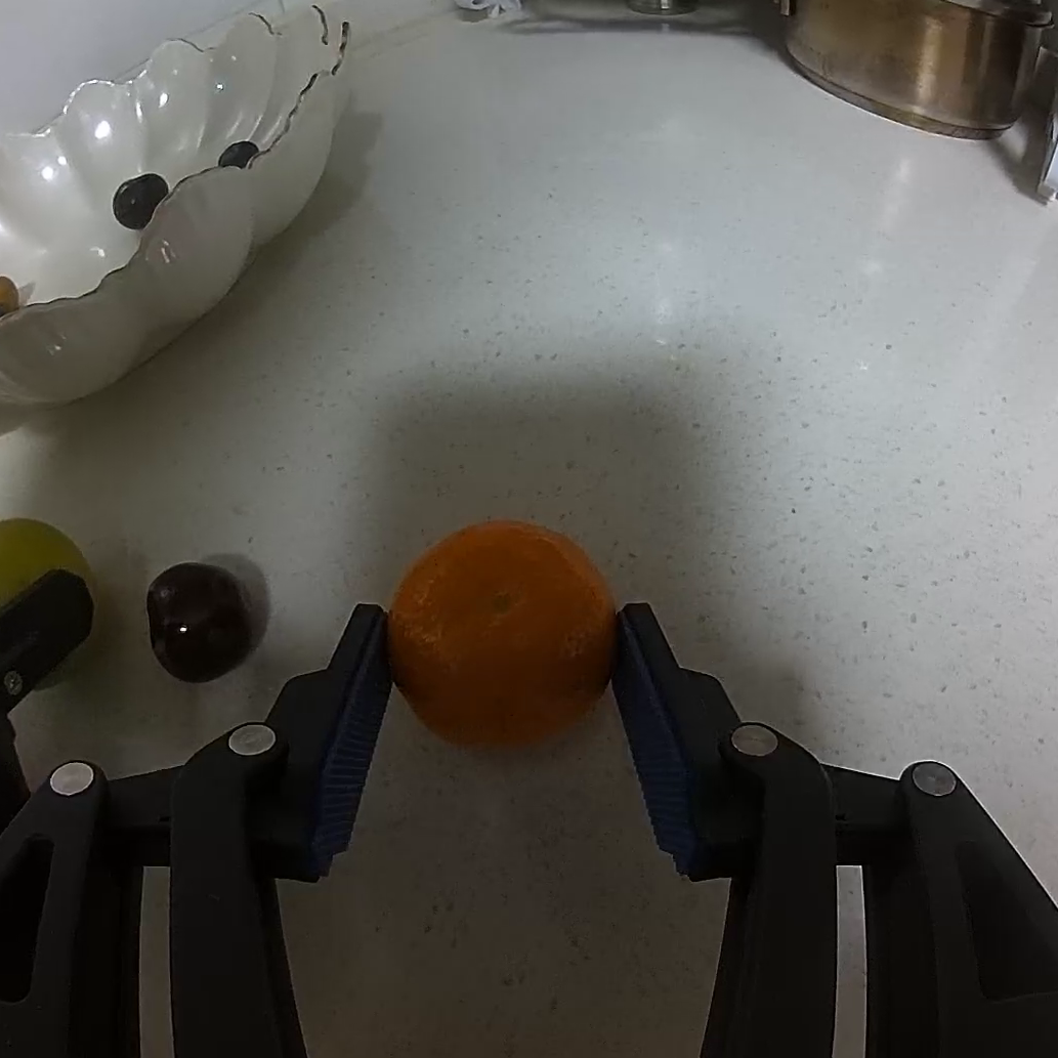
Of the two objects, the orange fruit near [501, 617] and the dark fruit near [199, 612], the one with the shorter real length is the dark fruit.
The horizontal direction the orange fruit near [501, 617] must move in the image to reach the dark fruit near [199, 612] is left.
